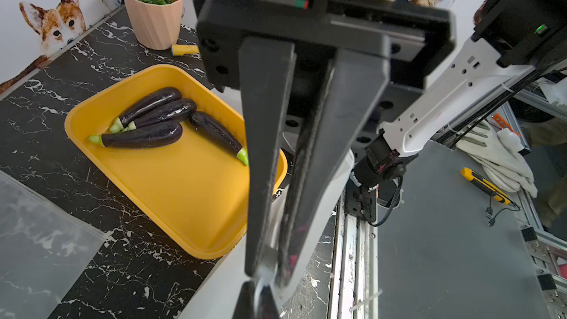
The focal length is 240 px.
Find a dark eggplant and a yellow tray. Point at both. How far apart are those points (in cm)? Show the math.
Dark eggplant: at (164, 95), depth: about 51.4 cm
Yellow tray: at (186, 183), depth: about 46.6 cm
Gap in the image plane: about 17.9 cm
Depth gap = 51.4 - 46.6 = 4.8 cm
Distance = sqrt(gap in the image plane^2 + depth gap^2) = sqrt(17.9^2 + 4.8^2) = 18.5 cm
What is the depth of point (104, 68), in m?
0.564
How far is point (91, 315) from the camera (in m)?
0.339
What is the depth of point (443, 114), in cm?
36.4
